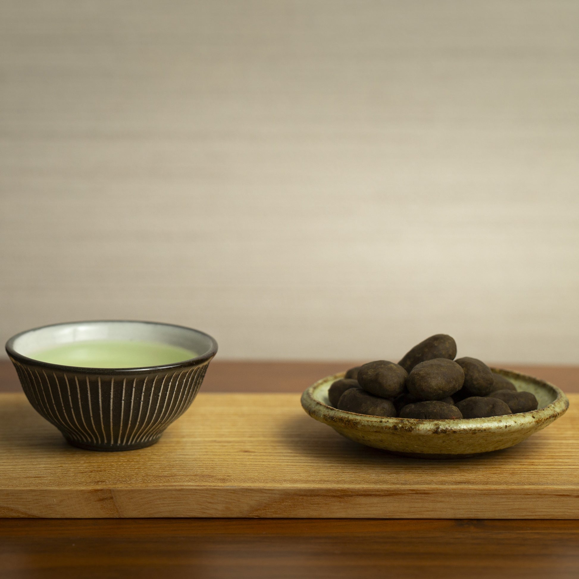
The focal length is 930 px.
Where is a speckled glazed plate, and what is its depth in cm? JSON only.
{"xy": [440, 430], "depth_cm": 37.0}
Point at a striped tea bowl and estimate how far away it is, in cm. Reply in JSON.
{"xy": [112, 389], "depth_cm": 38.4}
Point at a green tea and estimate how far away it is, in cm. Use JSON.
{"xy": [114, 353], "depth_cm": 44.3}
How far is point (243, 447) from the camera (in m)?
0.42
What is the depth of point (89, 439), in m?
0.40
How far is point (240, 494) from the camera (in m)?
0.37
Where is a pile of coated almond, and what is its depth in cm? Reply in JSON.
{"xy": [428, 387], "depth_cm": 38.5}
